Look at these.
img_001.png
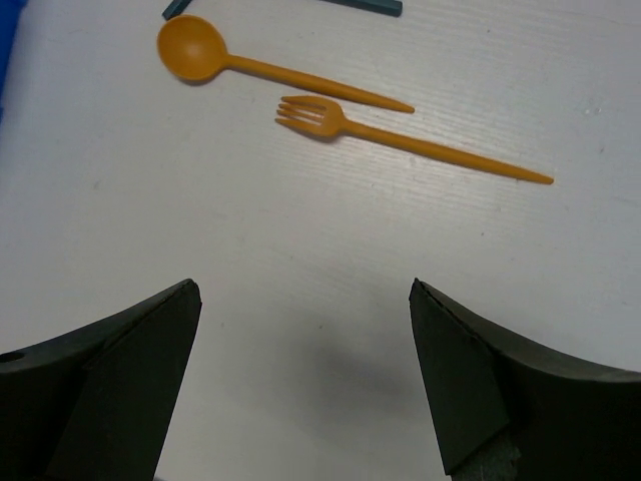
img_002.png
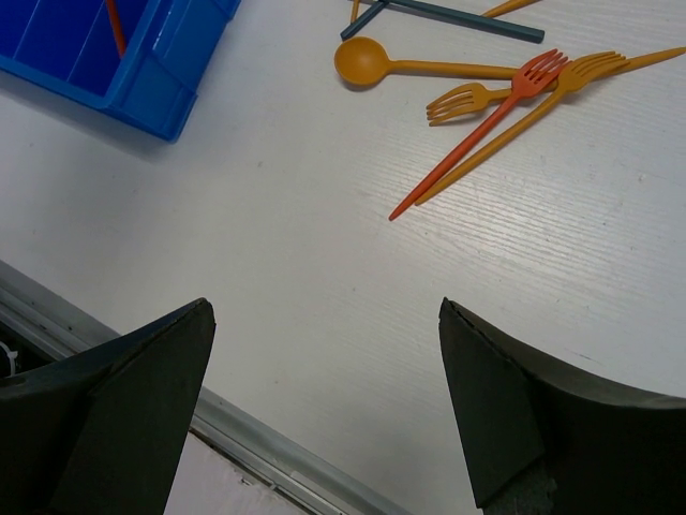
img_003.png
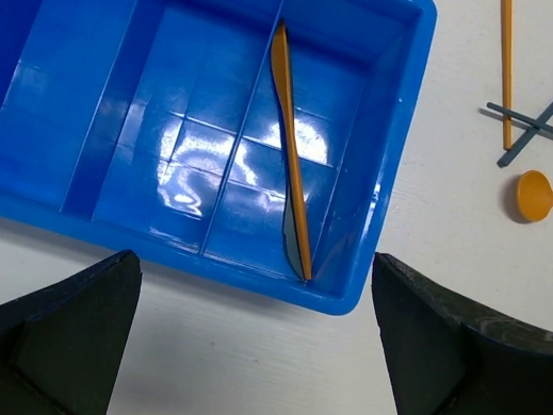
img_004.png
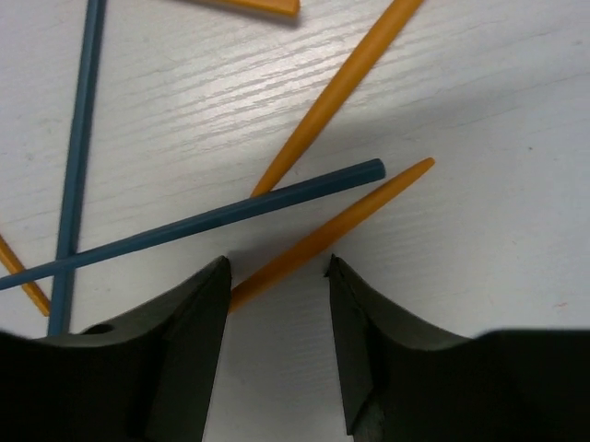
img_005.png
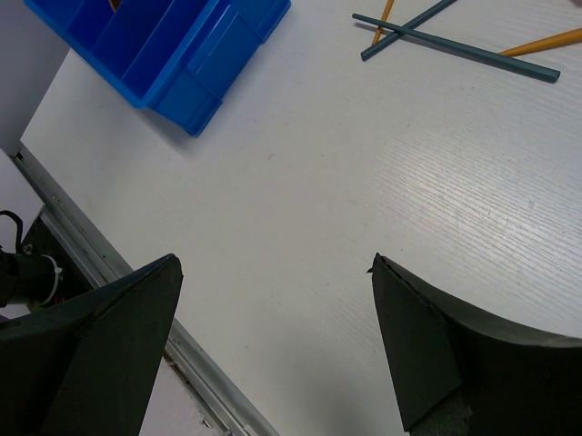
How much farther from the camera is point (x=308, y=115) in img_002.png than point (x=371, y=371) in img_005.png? 79 mm
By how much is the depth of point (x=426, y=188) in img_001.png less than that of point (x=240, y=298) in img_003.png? 57 mm
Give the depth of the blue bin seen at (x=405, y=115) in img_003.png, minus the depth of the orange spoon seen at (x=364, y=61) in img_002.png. -104 mm
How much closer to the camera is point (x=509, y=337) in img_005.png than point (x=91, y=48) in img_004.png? 65 mm
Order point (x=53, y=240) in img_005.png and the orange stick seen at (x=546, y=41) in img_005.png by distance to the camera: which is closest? The orange stick seen at (x=546, y=41) in img_005.png
